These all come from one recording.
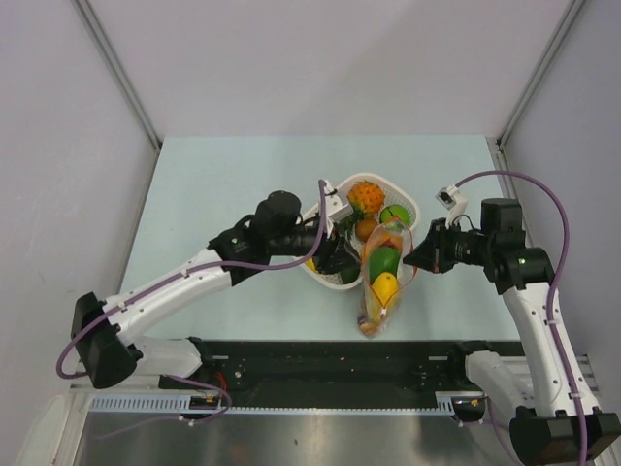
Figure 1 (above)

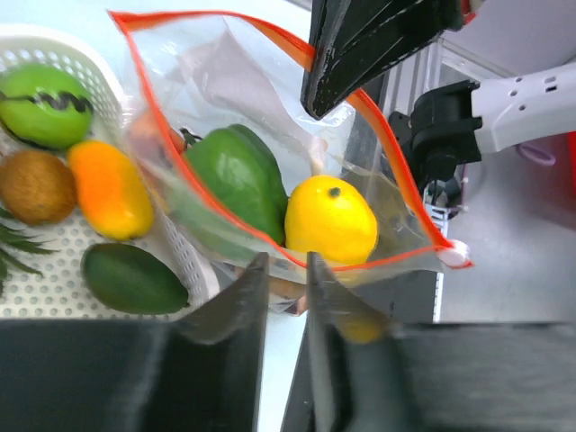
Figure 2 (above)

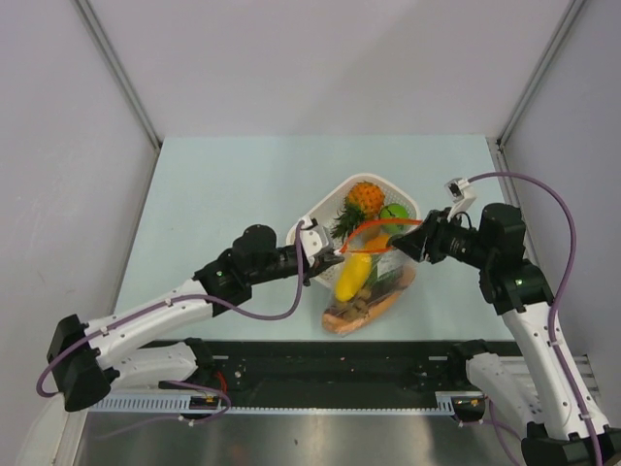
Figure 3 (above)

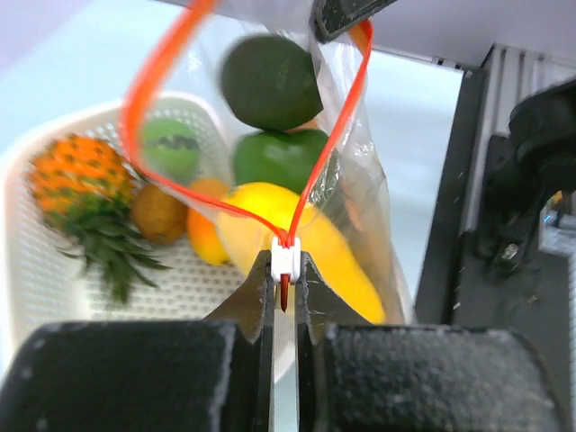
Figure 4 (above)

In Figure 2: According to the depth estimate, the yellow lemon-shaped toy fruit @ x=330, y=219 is twenty-two centimetres from the camera.
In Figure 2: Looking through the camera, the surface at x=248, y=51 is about fifty centimetres away.
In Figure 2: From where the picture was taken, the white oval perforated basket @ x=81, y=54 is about thirty-three centimetres away.
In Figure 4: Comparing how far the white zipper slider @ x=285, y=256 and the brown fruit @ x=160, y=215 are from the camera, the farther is the brown fruit.
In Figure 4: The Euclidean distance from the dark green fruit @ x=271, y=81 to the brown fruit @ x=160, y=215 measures twenty-one centimetres.
